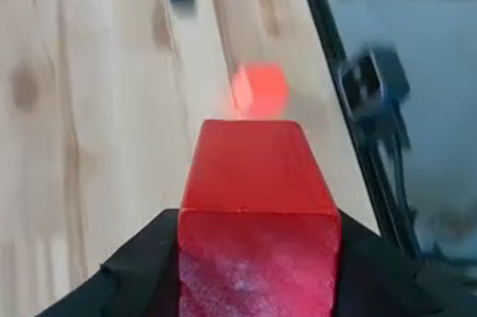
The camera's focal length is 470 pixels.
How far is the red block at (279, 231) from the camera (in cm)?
8.7
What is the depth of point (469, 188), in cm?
148.0
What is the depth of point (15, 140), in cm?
31.8
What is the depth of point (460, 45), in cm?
175.6
